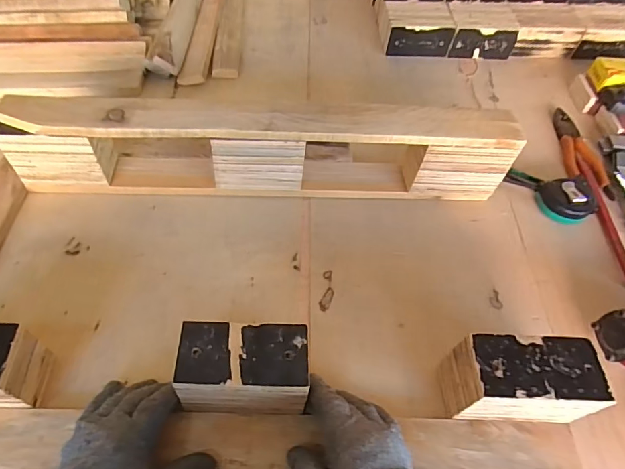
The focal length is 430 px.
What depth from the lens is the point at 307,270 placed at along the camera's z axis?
21.63 inches

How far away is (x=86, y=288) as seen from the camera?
500mm

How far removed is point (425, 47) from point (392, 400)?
649 mm

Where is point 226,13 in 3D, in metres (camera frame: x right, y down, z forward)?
(-0.171, -0.437, 0.850)

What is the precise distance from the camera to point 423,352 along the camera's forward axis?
19.78 inches

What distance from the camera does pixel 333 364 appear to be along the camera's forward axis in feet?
1.57

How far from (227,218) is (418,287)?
0.26m

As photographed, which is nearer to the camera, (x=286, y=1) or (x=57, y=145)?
(x=57, y=145)

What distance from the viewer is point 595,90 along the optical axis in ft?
2.46

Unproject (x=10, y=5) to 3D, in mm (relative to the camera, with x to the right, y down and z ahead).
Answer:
(-524, -397, 711)

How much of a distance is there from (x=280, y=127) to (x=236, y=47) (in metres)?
0.38

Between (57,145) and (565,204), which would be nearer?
(57,145)

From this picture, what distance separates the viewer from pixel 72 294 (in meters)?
0.49

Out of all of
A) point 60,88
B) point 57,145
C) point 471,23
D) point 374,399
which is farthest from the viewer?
point 471,23

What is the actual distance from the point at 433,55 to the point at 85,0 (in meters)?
0.63

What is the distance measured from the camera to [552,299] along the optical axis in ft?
1.84

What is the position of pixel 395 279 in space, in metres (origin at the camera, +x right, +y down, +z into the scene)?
(0.103, 0.056, 0.557)

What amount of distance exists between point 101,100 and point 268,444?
1.440ft

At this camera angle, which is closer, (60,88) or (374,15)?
(60,88)

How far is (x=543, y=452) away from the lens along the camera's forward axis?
44.1 centimetres

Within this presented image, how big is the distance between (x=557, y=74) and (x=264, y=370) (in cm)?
78.6

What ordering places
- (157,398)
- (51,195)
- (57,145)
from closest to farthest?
(157,398) < (57,145) < (51,195)

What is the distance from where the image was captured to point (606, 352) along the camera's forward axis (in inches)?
19.90
